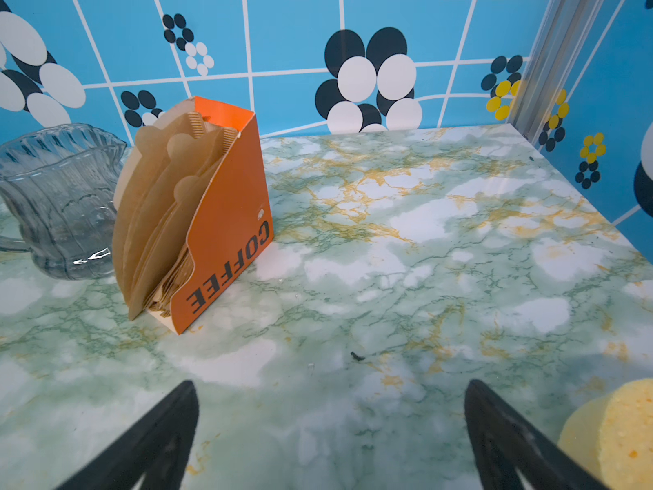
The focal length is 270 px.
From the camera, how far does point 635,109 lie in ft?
0.887

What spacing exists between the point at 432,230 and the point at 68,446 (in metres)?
0.291

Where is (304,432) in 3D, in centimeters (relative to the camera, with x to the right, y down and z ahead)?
(-1.2, 10.0, 15.9)

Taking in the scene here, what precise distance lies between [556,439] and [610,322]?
0.096 m

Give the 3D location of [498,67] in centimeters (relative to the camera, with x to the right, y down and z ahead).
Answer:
(24.0, -23.4, 37.2)

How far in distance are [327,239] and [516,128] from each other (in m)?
0.357

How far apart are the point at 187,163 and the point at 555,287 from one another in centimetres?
27.7

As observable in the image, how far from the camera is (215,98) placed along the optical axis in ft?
1.337

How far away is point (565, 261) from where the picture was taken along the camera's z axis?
0.222 metres

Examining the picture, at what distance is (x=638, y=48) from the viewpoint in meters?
0.264

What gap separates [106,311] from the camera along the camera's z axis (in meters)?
0.222

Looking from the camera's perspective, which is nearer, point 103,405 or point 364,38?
point 103,405

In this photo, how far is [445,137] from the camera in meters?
0.366

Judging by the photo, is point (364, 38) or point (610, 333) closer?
point (610, 333)

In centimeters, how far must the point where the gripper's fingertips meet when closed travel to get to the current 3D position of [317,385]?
8.6

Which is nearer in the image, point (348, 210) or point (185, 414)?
point (185, 414)

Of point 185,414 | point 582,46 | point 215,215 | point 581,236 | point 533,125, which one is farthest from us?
point 533,125

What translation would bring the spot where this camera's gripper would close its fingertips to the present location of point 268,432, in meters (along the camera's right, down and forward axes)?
(-0.034, 0.053, 0.065)

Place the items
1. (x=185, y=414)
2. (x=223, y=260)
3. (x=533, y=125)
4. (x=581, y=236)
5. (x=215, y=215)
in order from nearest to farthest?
(x=185, y=414)
(x=215, y=215)
(x=223, y=260)
(x=581, y=236)
(x=533, y=125)

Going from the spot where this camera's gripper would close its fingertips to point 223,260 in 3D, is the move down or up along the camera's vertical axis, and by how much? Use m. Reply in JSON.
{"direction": "up", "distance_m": 0.038}

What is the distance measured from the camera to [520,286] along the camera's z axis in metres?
0.211

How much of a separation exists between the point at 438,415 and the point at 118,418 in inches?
7.54

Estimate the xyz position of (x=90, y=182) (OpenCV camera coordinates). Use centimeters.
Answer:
(-17.9, -4.5, 20.9)

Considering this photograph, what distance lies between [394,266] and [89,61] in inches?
19.19

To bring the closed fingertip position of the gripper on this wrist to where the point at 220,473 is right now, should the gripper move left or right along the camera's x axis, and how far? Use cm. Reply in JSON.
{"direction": "left", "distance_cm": 5.7}

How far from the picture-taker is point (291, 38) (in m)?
0.357

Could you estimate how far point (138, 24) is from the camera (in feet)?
1.152
